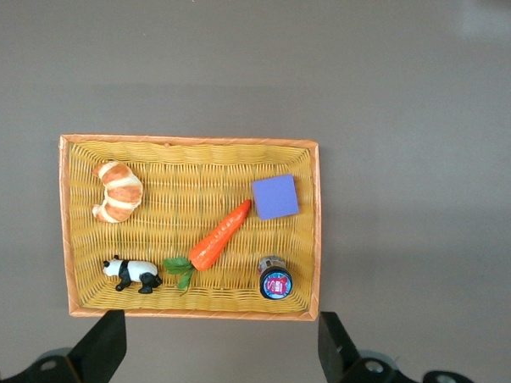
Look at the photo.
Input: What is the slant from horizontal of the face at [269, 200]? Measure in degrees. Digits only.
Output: 0
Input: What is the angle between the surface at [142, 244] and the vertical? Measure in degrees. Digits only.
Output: 89
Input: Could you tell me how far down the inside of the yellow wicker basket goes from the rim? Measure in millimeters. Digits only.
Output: 64
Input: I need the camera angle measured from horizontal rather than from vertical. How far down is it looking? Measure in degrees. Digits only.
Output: 86
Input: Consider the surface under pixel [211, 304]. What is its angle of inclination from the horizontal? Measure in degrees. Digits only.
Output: 74
